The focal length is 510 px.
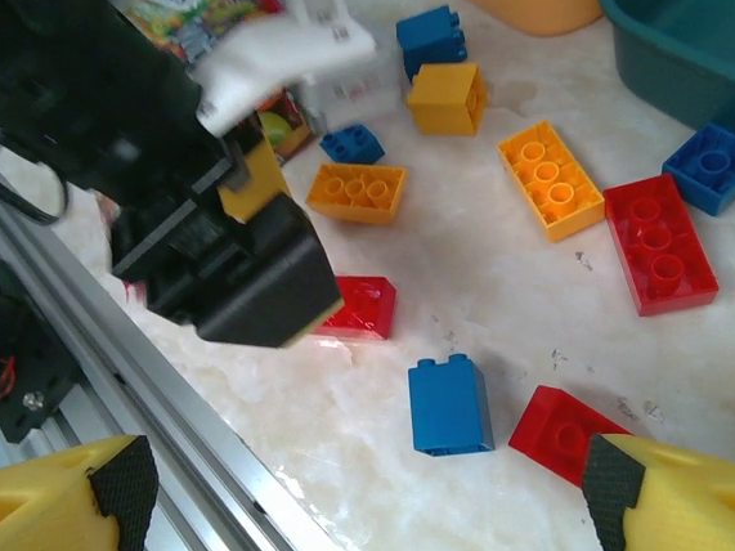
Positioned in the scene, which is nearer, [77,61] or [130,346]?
[77,61]

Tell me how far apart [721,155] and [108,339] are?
1.369 ft

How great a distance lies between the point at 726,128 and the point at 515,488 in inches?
7.91

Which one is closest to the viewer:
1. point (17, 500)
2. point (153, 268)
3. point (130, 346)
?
point (17, 500)

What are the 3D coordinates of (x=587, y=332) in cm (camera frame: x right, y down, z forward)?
(11.0, 2.9, 25.2)

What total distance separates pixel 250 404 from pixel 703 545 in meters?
0.277

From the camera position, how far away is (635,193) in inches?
9.85

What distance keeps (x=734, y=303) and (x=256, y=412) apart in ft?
0.849

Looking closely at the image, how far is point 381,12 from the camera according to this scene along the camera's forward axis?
0.415 meters

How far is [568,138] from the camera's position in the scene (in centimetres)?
30.0

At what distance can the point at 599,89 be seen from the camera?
305 mm

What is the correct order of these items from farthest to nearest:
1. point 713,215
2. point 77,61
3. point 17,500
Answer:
point 713,215 → point 77,61 → point 17,500

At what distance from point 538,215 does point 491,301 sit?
53mm

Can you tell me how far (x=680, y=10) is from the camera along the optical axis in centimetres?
30.0

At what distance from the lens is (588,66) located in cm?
31.5

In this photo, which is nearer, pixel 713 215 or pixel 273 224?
pixel 273 224

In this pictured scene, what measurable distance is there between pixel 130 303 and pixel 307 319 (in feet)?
0.789

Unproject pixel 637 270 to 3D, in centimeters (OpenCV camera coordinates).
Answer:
(12.6, -0.2, 23.5)

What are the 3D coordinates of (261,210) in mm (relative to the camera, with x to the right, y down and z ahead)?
(-40, -24, 191)

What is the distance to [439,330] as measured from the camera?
0.284 m

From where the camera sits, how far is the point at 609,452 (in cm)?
8.5

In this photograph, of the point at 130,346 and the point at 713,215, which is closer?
the point at 713,215

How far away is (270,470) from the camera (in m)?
0.289
